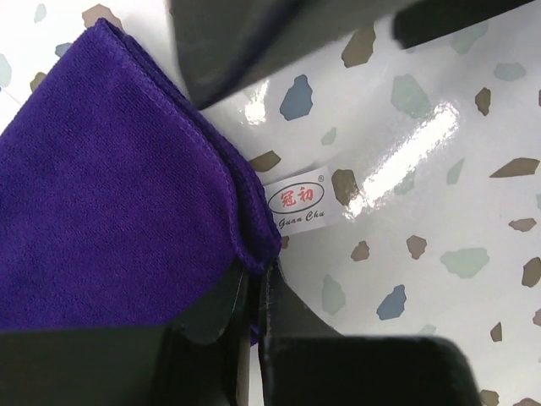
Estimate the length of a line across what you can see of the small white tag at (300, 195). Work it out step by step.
Real size: about 2.5 cm
Edge pixels: (294, 177), (311, 228)
Size in the image = sqrt((311 - 294)^2 + (228 - 177)^2) = 54 px
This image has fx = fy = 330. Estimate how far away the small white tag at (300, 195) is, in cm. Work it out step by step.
Distance = focal length * real size / size in the image = 330 * 2.5 / 54 = 15.3 cm
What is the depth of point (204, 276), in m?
0.146
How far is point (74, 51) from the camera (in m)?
0.131
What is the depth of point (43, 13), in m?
0.141
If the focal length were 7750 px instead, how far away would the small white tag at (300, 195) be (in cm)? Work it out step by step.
Distance = focal length * real size / size in the image = 7750 * 2.5 / 54 = 358.8 cm
